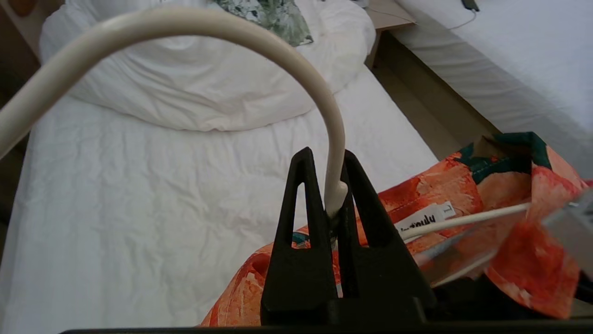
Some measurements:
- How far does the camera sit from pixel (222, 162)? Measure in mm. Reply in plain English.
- From the lens, pixel (222, 162) is about 889 millimeters away.
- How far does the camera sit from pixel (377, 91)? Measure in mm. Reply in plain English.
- From the lens, pixel (377, 91) is about 1115 millimeters away.
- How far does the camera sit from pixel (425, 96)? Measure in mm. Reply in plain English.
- From the lens, pixel (425, 96) is about 1919 millimeters away.
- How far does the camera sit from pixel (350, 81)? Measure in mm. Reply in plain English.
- From the lens, pixel (350, 81) is about 1118 millimeters away.
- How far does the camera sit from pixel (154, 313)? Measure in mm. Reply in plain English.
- From the lens, pixel (154, 313) is about 634 millimeters away.
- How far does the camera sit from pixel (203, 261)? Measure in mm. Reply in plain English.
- From the lens, pixel (203, 261) is about 707 millimeters away.
